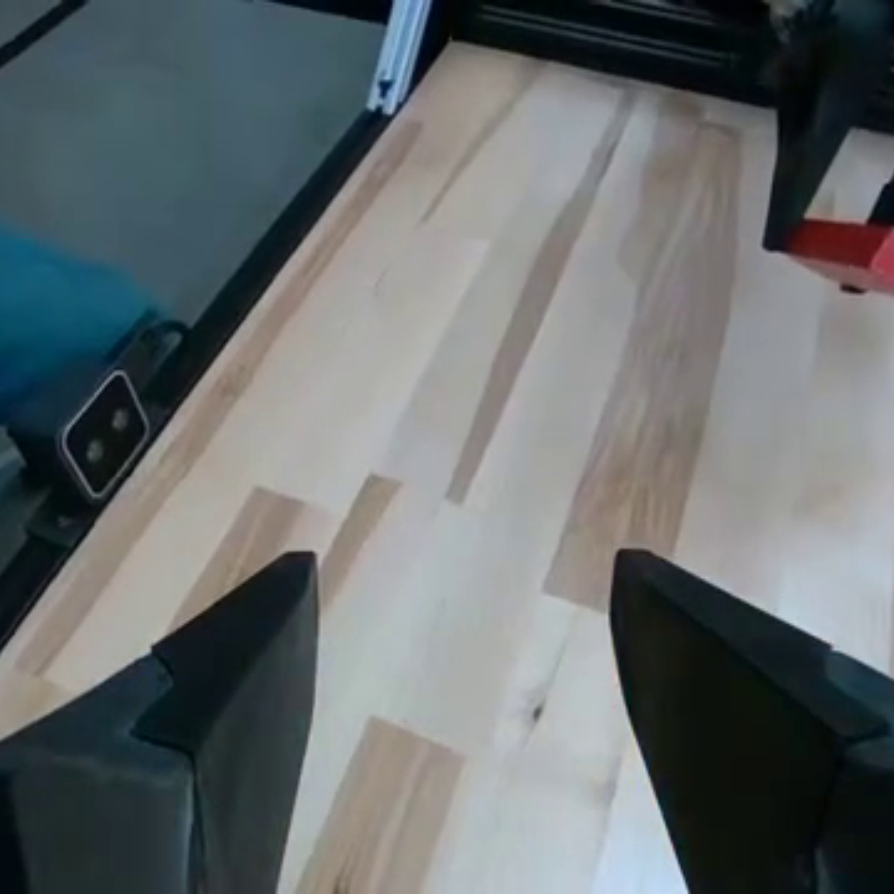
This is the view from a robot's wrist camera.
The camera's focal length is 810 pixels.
Lining the jaws up with the red block requires a translation of 6 inches to the right and 1 inch up.
For the fingertips to be even with the red block, the arm must advance 7 inches.
